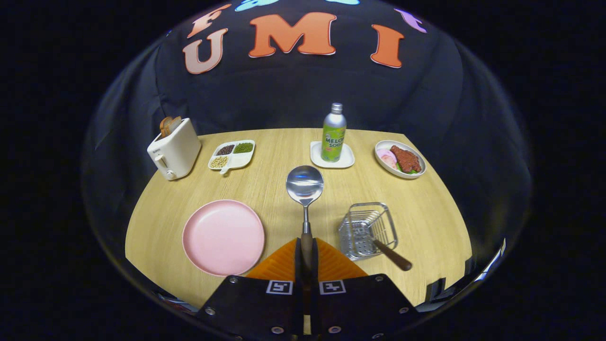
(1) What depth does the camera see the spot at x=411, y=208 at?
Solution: about 337 mm
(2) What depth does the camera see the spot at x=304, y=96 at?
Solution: about 585 mm
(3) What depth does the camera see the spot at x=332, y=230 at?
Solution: about 309 mm
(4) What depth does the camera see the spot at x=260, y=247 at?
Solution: about 266 mm
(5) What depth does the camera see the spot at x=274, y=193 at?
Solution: about 386 mm
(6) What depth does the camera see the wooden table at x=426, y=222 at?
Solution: about 298 mm
